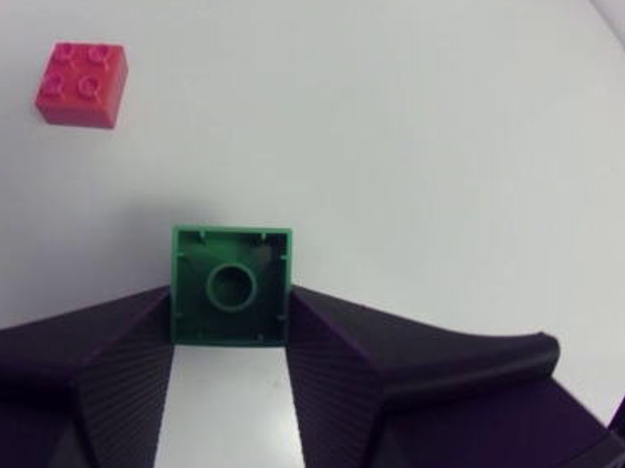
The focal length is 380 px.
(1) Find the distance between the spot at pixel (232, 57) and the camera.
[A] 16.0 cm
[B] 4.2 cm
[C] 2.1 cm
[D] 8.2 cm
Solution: [A]
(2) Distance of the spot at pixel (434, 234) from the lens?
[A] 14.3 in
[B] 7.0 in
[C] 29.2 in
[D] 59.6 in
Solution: [B]
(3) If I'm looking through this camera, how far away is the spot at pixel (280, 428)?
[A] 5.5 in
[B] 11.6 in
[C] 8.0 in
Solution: [A]
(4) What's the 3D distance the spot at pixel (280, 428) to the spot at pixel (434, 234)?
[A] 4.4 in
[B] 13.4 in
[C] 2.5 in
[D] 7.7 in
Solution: [A]
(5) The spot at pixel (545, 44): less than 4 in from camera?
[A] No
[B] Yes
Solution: [A]
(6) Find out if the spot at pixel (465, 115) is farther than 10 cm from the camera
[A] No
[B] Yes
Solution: [B]
